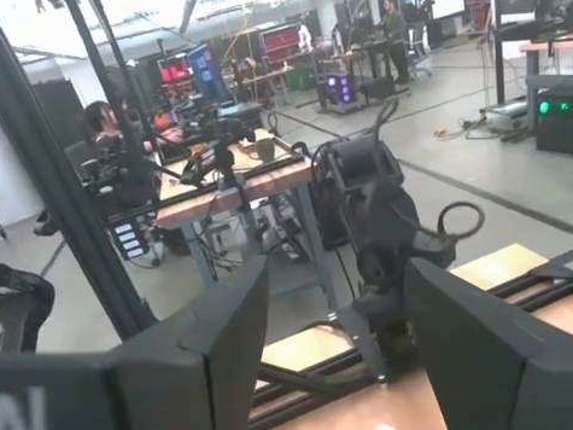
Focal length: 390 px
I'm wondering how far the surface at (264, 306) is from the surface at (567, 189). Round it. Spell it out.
Ten feet
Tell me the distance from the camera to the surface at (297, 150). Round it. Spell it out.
Six feet
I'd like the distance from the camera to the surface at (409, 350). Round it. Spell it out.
Two feet
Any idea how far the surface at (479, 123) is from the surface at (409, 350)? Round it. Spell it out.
Thirteen feet
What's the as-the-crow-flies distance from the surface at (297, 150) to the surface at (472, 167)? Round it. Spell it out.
Seven feet
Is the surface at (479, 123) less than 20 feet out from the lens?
Yep
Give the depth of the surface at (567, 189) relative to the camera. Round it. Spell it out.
Eight feet
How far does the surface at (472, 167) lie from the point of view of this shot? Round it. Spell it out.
Eleven feet
